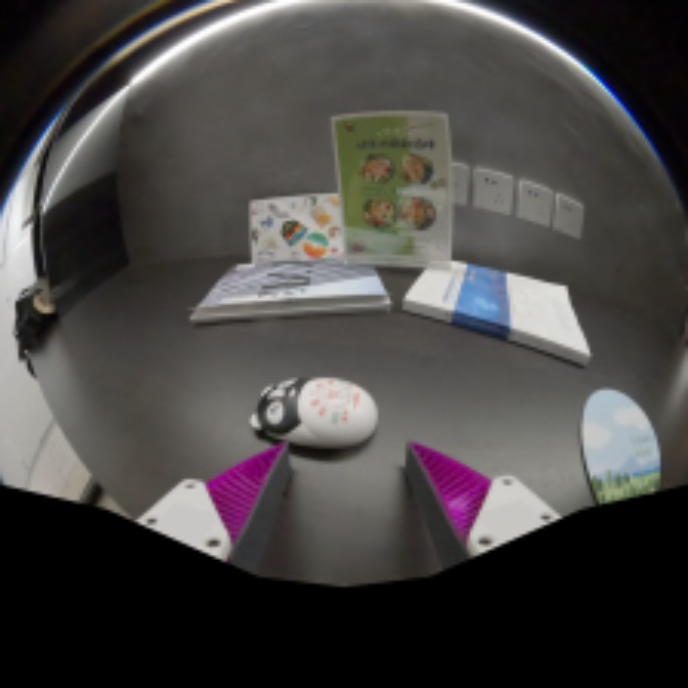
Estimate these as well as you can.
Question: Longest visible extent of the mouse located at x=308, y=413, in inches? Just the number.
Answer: 3.9

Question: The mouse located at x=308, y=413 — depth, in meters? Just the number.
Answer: 0.197

